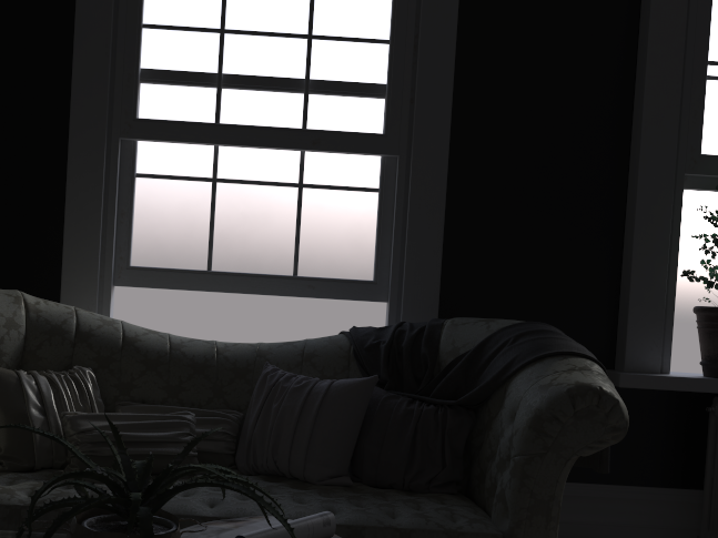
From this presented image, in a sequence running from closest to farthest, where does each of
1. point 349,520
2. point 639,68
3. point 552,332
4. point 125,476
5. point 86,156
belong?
point 125,476, point 349,520, point 552,332, point 86,156, point 639,68

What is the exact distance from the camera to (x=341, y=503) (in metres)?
3.45

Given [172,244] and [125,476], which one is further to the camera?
[172,244]

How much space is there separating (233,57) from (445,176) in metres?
1.19

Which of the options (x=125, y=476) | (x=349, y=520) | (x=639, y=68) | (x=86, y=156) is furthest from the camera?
(x=639, y=68)

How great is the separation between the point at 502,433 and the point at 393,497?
1.54 ft

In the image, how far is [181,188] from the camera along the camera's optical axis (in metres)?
4.86

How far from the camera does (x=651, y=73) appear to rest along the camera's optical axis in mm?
4975

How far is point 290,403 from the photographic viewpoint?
3905 millimetres

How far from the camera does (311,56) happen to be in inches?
192

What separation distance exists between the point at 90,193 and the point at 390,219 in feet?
4.82

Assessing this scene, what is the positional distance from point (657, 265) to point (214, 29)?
2.45 m

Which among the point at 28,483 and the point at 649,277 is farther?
the point at 649,277

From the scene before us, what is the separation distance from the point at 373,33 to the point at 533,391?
2197mm

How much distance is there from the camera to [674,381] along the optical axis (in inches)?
188

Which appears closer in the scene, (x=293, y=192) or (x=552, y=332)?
(x=552, y=332)

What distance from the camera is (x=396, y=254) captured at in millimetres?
4867

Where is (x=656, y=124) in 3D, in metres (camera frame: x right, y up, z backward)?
(1.44, 0.70, -4.97)

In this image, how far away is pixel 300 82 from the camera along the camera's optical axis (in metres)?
4.88

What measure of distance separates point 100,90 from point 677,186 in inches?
112

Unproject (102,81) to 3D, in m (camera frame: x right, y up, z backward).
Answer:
(-1.24, 0.90, -4.74)

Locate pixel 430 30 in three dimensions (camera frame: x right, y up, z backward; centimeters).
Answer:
(34, 115, -488)

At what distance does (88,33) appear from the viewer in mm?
4738
